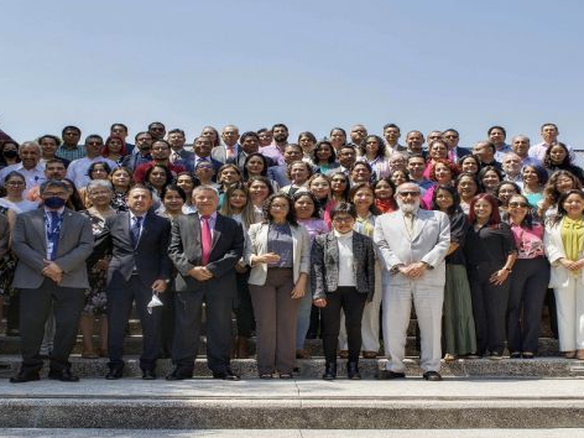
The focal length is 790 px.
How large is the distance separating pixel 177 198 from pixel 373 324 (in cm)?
234

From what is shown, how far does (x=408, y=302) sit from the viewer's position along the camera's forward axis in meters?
7.67

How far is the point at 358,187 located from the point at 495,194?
1781 mm

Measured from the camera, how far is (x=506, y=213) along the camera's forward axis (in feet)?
27.8

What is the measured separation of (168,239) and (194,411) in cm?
203

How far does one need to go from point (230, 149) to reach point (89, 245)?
405cm

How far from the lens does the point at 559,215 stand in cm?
839

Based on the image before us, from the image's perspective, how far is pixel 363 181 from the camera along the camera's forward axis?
9103mm

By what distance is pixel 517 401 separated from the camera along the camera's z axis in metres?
6.42

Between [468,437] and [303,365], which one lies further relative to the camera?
[303,365]

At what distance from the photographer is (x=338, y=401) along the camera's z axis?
634 cm

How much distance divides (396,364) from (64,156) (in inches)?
226

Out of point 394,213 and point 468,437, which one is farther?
point 394,213

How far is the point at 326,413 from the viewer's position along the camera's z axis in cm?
623

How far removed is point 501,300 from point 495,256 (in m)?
0.44

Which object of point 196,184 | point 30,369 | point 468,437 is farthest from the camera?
point 196,184

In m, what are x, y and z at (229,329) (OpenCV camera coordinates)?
(-0.60, 1.06, 7.59)

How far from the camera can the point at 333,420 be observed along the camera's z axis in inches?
245

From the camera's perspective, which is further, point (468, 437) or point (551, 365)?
point (551, 365)

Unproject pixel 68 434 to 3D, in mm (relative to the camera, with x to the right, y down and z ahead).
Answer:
(-1645, 1590, 5861)

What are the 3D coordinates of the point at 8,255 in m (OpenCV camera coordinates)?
(-2.85, 0.37, 8.00)

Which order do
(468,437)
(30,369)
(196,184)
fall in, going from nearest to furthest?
(468,437) < (30,369) < (196,184)

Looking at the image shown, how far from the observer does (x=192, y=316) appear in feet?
24.6
